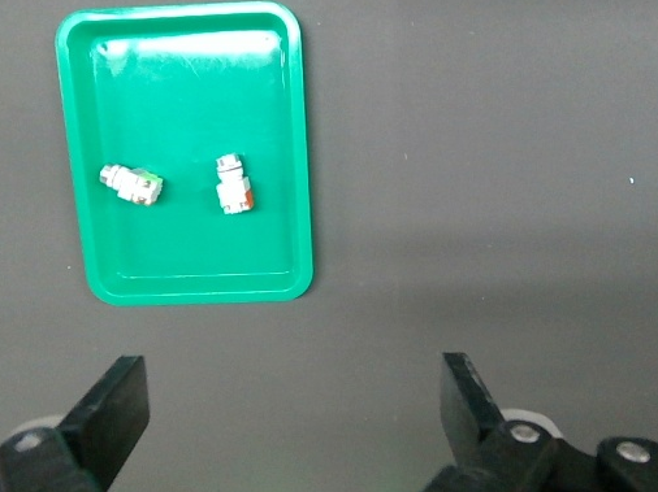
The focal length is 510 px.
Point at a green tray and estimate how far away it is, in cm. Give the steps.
Pixel: (172, 88)
Edges: (176, 6), (192, 303)
Span in the image = √((192 - 176)² + (303 - 6)²) = 297 px
Actual span ≈ 33.2 cm
Depth = focal length · actual span / span in the image = 510 · 33.2 / 297 = 57.0 cm
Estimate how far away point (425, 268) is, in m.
0.604
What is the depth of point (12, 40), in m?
0.567
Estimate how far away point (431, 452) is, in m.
0.649
